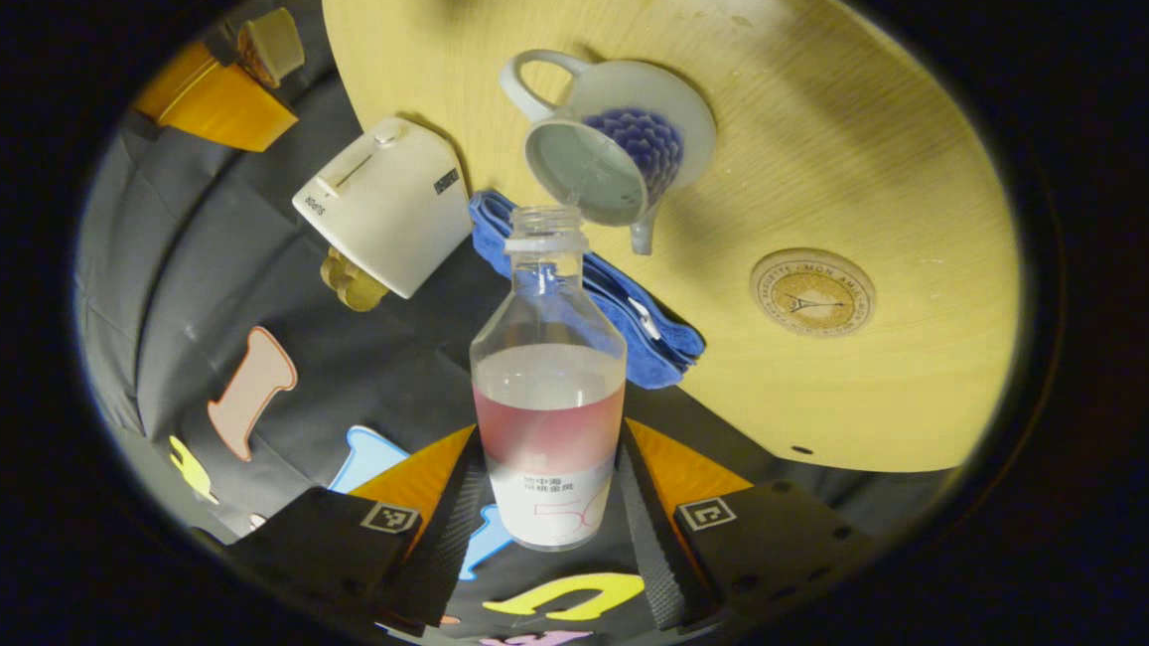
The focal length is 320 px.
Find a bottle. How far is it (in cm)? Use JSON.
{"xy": [547, 346], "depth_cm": 9.9}
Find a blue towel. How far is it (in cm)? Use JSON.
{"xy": [662, 341], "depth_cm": 35.2}
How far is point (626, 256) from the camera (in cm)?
31.4
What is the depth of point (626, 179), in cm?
14.2
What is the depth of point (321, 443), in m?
0.371
